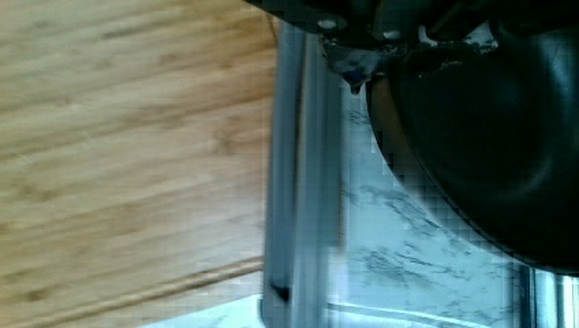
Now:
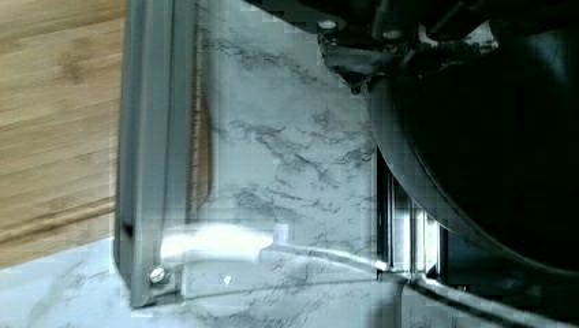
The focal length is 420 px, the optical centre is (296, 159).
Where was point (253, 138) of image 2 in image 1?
[382, 203]
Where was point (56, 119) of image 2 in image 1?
[212, 186]
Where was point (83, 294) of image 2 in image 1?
out of view
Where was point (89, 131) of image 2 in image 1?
[239, 197]
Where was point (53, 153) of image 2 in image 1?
[209, 216]
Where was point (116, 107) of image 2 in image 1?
[262, 175]
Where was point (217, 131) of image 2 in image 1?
[348, 196]
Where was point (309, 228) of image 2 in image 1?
[440, 296]
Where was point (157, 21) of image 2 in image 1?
[311, 103]
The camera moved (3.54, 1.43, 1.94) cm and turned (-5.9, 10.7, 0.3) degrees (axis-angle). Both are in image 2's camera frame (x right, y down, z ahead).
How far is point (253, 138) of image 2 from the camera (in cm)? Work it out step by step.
Same point in image 1: (382, 203)
Lens distortion: small
Corrected for the turn = (382, 203) rotated by (5.9, -10.7, -0.3) degrees = (302, 159)
Disparity in x = 302 - 253 = 49 px
Pixels from centre = 302 - 296 = 6 px
Depth = (focal length * move right - pixels from centre * move ahead) / disparity = (420 * 3.54 - 6 * 1.94) / 49 = (1486.8 - 11.64) / 49 = 1475.16 / 49 = 30.1 cm
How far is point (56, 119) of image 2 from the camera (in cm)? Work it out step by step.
Same point in image 1: (212, 186)
Lens distortion: small
Corrected for the turn = (212, 186) rotated by (5.9, -10.7, -0.3) degrees = (126, 144)
Disparity in x = 126 - 56 = 70 px
Pixels from centre = 126 - 296 = -170 px
Depth = (focal length * move right - pixels from centre * move ahead) / disparity = (420 * 3.54 - (-170) * 1.94) / 70 = (1486.8 - (-329.8)) / 70 = 1816.6 / 70 = 26.0 cm
